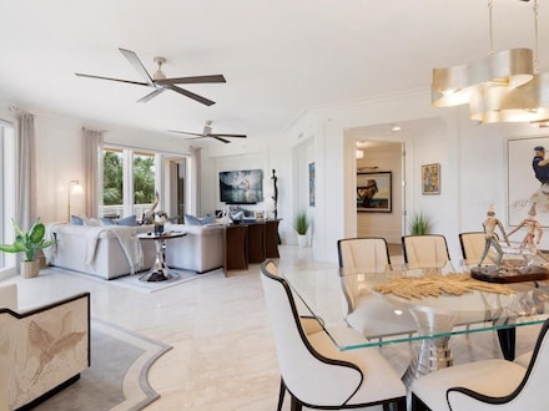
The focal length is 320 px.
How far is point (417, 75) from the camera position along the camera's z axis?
13.1 ft

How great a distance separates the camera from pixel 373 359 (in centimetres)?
159

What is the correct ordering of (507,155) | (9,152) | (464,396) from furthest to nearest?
(9,152), (507,155), (464,396)

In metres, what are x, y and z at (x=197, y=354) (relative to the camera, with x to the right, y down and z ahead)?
(-0.61, 1.20, 2.66)

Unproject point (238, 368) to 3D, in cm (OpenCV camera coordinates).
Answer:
(-26, 120, 244)

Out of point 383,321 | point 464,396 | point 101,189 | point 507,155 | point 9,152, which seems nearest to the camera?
point 464,396

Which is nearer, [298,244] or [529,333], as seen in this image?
[529,333]

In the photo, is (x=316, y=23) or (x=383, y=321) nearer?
(x=383, y=321)

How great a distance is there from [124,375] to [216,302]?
157 centimetres

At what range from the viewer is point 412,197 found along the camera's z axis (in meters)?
6.19

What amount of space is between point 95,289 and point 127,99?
9.59 ft

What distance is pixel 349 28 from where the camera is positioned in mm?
2817

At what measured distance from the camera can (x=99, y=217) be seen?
273 inches

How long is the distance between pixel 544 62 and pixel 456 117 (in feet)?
3.65

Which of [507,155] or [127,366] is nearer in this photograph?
[127,366]

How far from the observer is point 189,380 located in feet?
7.54

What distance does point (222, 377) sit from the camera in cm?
232

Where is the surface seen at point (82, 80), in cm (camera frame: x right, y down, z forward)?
(-251, -166, 432)

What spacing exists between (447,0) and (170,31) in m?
2.36

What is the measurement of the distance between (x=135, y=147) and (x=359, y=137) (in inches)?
209

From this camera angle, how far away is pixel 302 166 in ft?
26.1

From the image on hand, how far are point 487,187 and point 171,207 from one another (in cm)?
775

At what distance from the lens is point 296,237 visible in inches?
321
